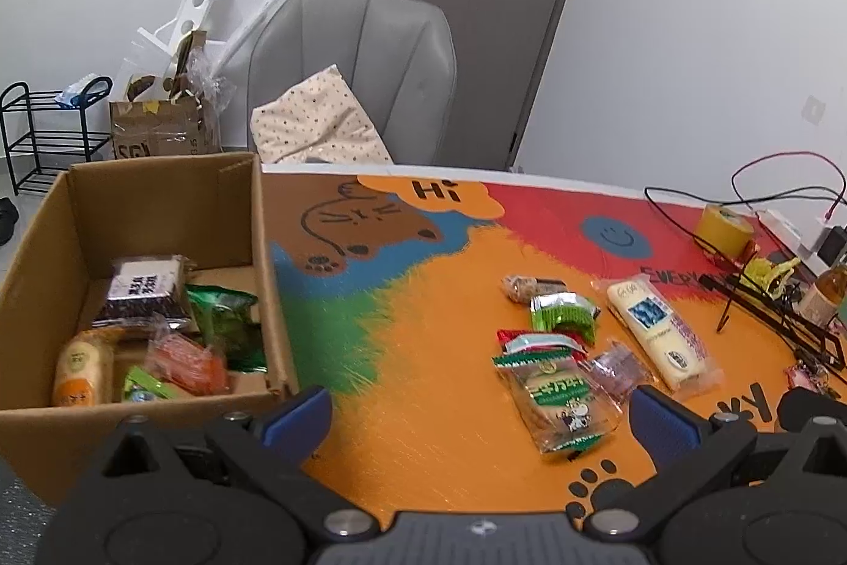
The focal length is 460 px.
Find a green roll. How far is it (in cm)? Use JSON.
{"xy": [563, 312], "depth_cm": 35.9}
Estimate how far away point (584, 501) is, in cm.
25.6
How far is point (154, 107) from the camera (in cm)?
124.0
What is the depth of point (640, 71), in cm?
131.7
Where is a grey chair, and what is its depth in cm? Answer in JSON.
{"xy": [365, 68], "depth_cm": 96.2}
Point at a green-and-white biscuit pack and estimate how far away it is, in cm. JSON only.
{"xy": [557, 401], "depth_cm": 28.9}
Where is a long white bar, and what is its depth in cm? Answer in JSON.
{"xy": [661, 337], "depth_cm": 36.6}
